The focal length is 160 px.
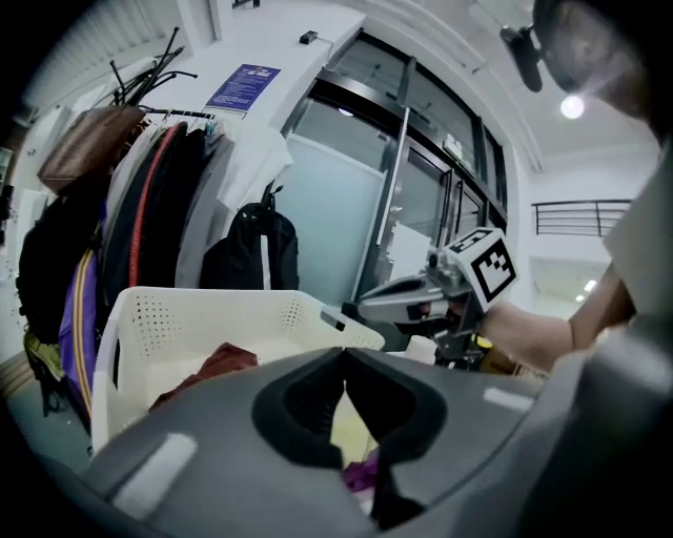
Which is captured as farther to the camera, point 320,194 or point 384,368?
point 320,194

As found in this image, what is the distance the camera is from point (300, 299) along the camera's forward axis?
0.396 metres

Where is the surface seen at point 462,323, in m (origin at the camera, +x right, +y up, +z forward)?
(0.129, -0.057, 0.140)

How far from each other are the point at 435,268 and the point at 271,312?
34.1 cm

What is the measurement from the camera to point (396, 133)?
126.9 cm

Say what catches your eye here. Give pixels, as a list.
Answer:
- basket (188, 315)

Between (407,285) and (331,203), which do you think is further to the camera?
(331,203)

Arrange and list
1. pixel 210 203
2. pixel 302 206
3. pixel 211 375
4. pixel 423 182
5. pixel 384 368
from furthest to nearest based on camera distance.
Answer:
1. pixel 423 182
2. pixel 302 206
3. pixel 210 203
4. pixel 211 375
5. pixel 384 368

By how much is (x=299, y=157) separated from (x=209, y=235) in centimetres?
95.1

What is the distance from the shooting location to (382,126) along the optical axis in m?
1.264

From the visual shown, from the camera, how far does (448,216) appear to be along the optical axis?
148.6 centimetres

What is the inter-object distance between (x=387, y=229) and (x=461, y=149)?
161.1cm

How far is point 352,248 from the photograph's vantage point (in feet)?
4.177

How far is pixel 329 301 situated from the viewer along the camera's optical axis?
126.3cm

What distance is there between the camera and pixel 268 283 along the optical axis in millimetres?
519

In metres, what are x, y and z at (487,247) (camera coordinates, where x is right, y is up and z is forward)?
(0.146, 0.023, 0.124)

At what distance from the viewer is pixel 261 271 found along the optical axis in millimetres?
509

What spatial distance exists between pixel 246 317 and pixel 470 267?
0.375m
